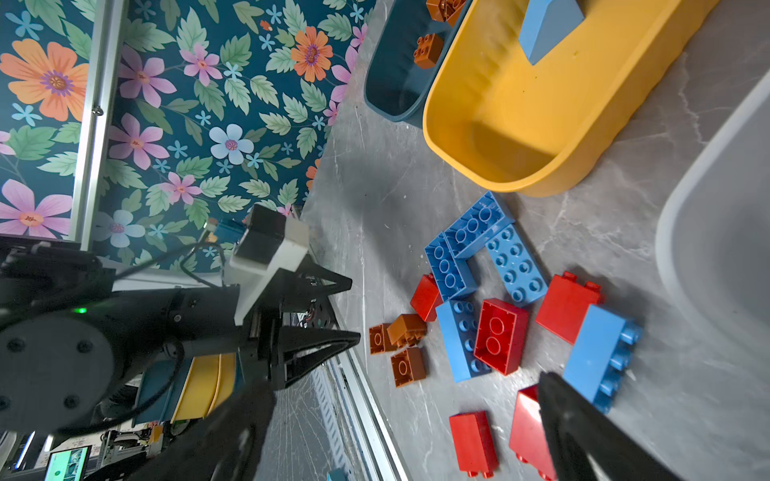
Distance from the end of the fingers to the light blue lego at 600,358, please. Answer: ~0.140m
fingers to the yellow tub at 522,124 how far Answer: ~0.251m
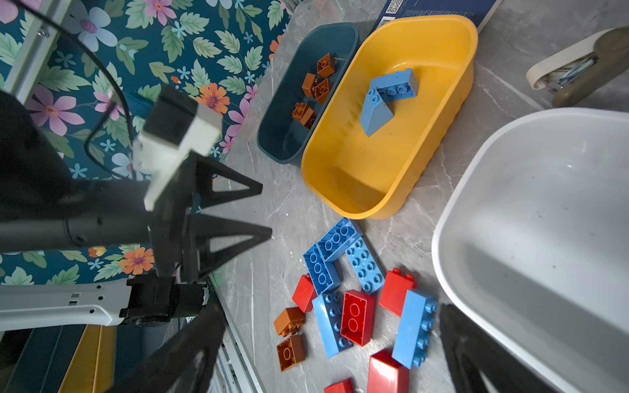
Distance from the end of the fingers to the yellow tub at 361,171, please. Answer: ~0.259m
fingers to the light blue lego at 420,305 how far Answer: ~0.162m
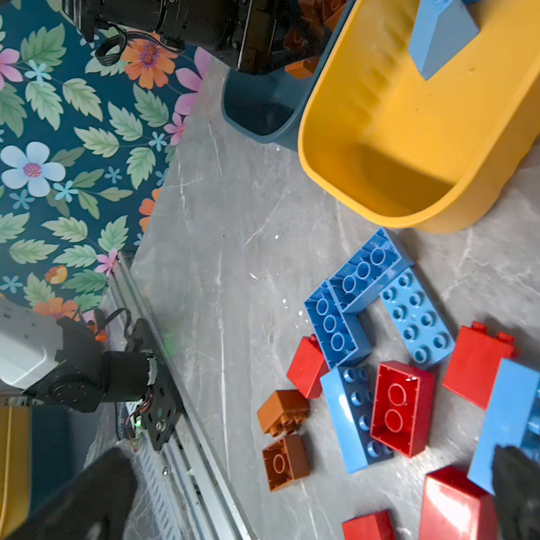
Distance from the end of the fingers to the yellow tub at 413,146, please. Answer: ~0.258m
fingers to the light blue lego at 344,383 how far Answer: ~0.176m
